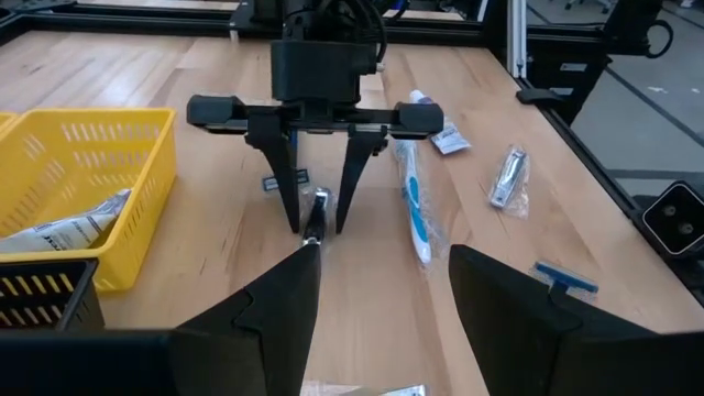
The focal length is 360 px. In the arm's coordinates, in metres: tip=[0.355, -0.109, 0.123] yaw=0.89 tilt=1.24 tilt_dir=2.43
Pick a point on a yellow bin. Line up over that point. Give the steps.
Yellow bin: at (81, 153)
Going straight down, the gripper lands: below the image
Error right in the image: about -0.236 m
Error up in the image: about 0.186 m
Image right, in the arm's axes = (cos(yaw), sin(yaw)) = (cos(0.89), sin(0.89)) = (0.629, 0.777)
Image up, in the arm's axes = (-sin(yaw), cos(yaw)) = (-0.777, 0.629)
Move = error right * image right + error up * image up = -0.236 * (0.629, 0.777) + 0.186 * (-0.777, 0.629) = (-0.293, -0.066) m
Target = tip + move = (0.355, -0.109) + (-0.293, -0.066) = (0.062, -0.175) m
Length of the move = sqrt((-0.293)^2 + (-0.066)^2) = 0.300 m
Lined up to begin with (within 0.02 m)? 0.300 >= 0.02, so no
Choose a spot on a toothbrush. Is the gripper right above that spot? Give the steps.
Toothbrush: at (411, 194)
Going straight down, the gripper lands: below the image
Error right in the image: about 0.047 m
Error up in the image: about 0.166 m
Image right, in the arm's axes = (cos(yaw), sin(yaw)) = (cos(0.89), sin(0.89)) = (0.629, 0.777)
Image up, in the arm's axes = (-sin(yaw), cos(yaw)) = (-0.777, 0.629)
Move = error right * image right + error up * image up = 0.047 * (0.629, 0.777) + 0.166 * (-0.777, 0.629) = (-0.099, 0.141) m
Target = tip + move = (0.355, -0.109) + (-0.099, 0.141) = (0.256, 0.032) m
Length of the move = sqrt((-0.099)^2 + 0.141^2) = 0.172 m
Lined up (within 0.02 m)? 0.172 >= 0.02, so no
